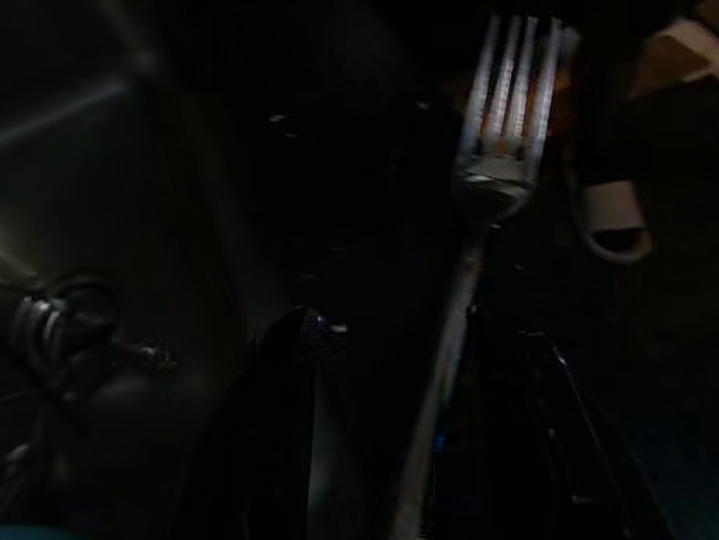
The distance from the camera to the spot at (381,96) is 0.179 metres.
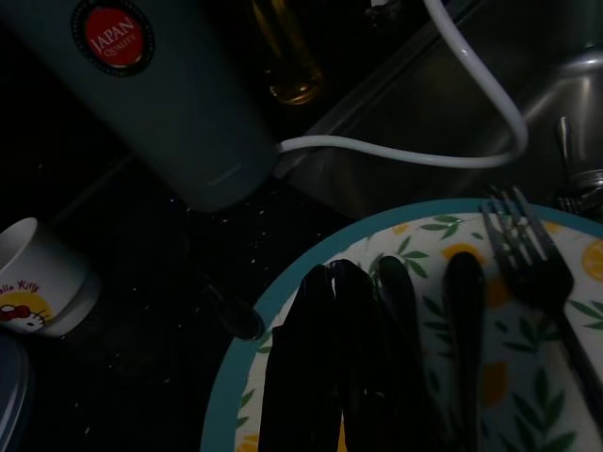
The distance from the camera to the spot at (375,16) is 0.441 metres.
